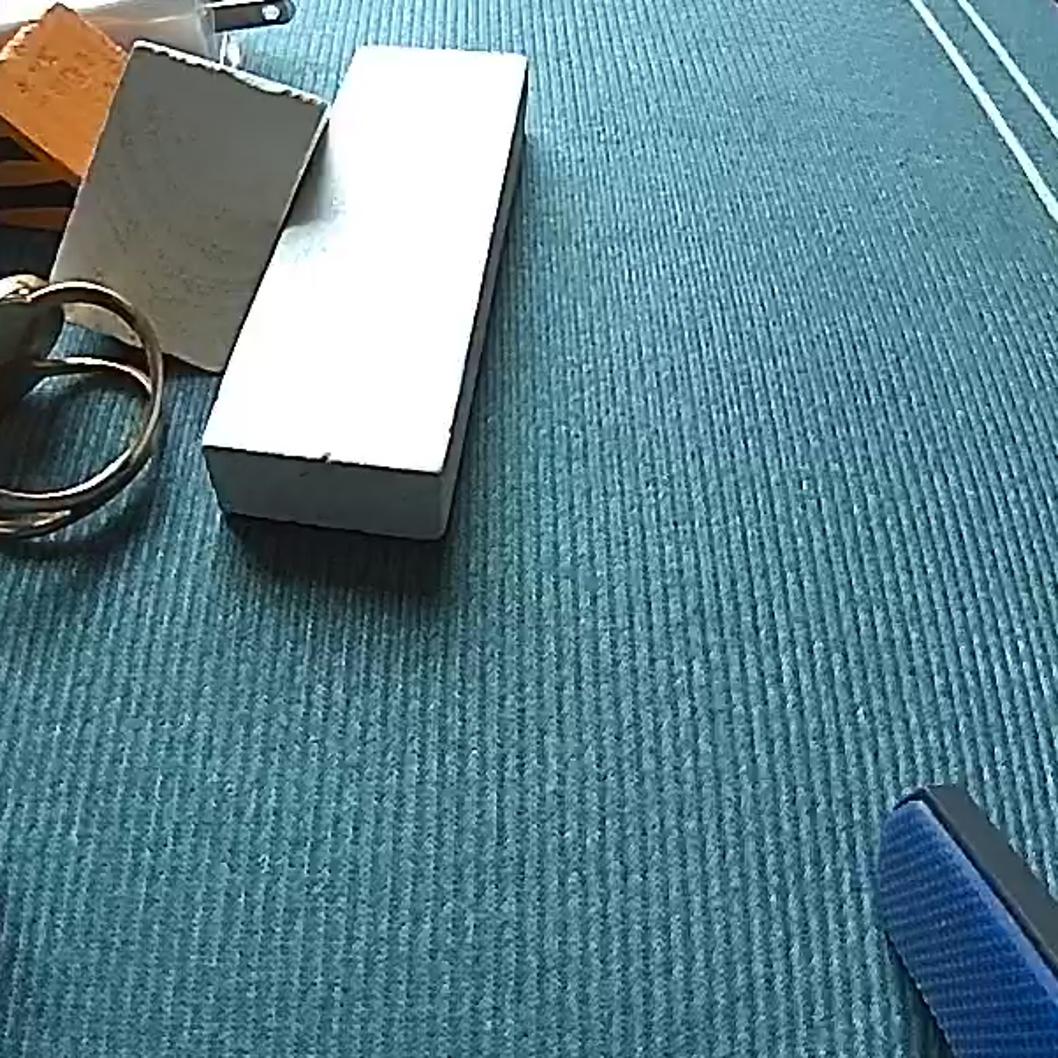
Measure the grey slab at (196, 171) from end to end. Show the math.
True size ≈ 3.8 cm
Endpoints: (146, 316), (232, 69)
Size in pixels = √((232 − 146)² + (316 − 69)²) = 262 px
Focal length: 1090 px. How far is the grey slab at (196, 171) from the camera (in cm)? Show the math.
Depth = focal length × true size / size in pixels = 1090 × 3.8 / 262 = 15.8 cm
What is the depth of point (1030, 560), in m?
0.132
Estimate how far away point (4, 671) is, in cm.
12.6
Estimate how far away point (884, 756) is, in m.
0.117
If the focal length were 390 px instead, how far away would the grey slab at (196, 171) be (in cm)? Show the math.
Depth = focal length × true size / size in pixels = 390 × 3.8 / 262 = 5.7 cm
